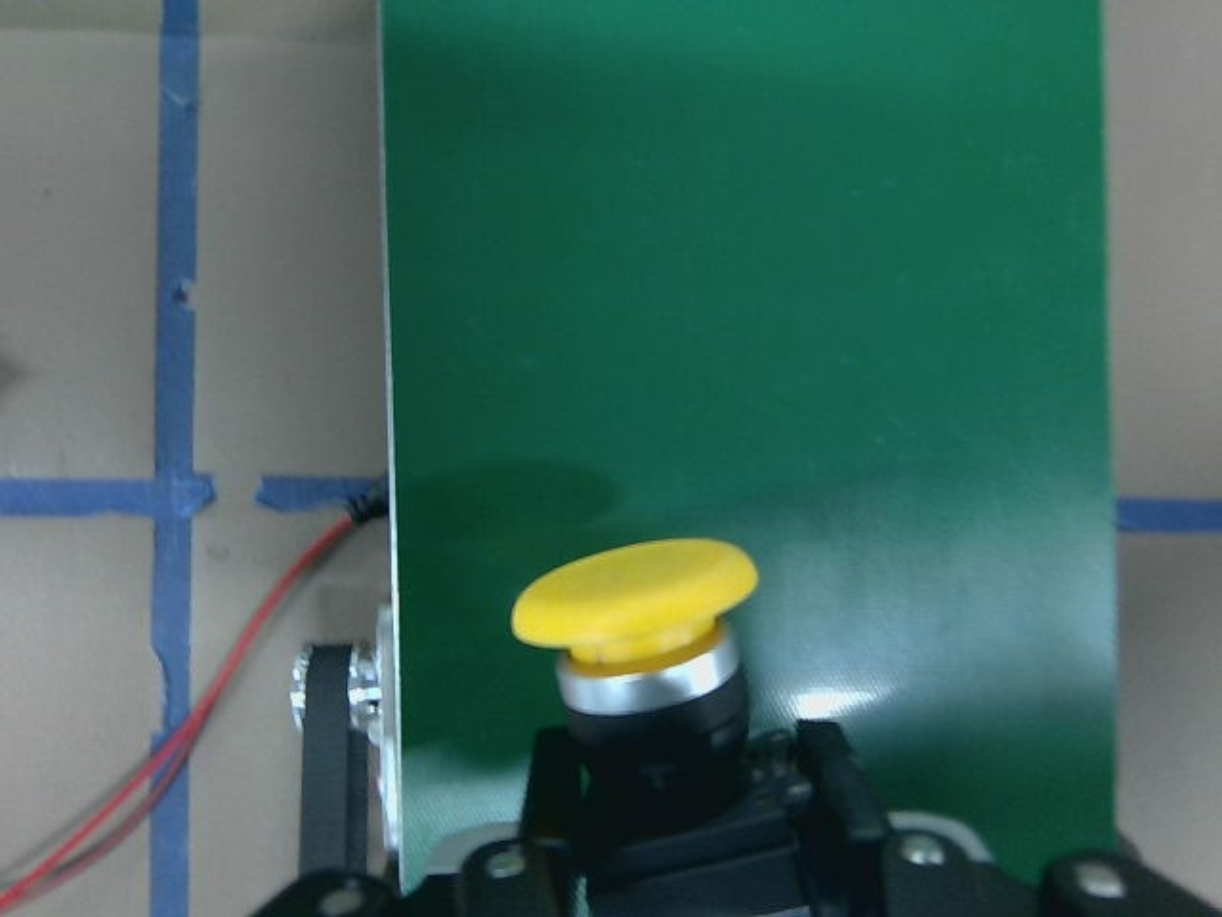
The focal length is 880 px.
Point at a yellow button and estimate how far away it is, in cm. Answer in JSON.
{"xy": [634, 602], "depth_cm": 13.4}
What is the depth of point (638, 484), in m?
0.166
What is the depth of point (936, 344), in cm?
17.7
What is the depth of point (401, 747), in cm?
16.4
